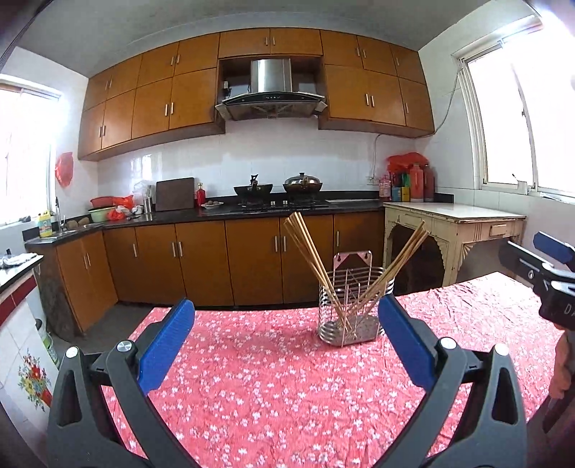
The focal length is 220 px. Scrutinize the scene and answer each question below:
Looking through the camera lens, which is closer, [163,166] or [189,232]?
[189,232]

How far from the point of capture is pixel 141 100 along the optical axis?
1387 mm

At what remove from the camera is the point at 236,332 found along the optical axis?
17.21 inches

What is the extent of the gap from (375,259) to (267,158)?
128.8 cm

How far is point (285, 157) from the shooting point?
6.436 feet

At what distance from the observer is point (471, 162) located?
1.264 meters

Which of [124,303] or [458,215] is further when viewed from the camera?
[124,303]

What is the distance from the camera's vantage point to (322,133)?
76.48 inches

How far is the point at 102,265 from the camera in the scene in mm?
1370

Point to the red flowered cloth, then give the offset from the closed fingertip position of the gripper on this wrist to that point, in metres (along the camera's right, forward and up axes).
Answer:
(259,396), offset (-0.042, 0.139, -0.212)

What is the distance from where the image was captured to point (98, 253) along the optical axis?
132.3cm

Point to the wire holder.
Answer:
[350, 313]

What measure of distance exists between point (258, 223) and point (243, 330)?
42.85 inches

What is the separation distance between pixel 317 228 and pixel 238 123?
1.246 metres

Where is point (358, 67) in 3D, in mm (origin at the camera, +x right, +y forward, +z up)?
(627, 1478, 1462)

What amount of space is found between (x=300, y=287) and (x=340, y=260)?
4.106 ft

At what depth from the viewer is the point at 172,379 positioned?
0.282 metres

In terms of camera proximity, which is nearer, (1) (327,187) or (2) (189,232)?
(2) (189,232)

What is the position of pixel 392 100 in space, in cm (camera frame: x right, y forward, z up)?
(94.2, 156.2, 118.8)
